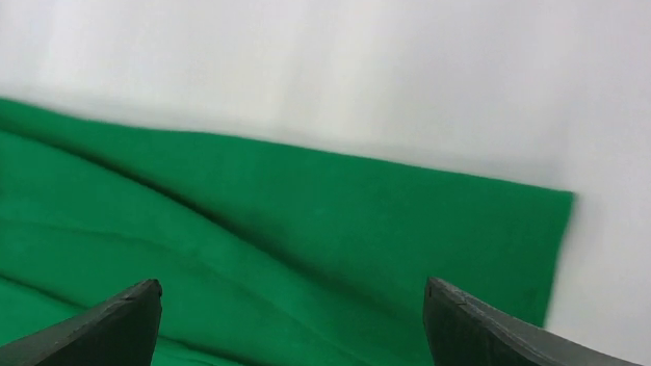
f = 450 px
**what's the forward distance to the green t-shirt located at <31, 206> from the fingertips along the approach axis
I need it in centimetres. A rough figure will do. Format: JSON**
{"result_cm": 12}

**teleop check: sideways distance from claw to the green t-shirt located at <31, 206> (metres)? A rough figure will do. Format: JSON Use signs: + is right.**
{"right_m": -0.17}

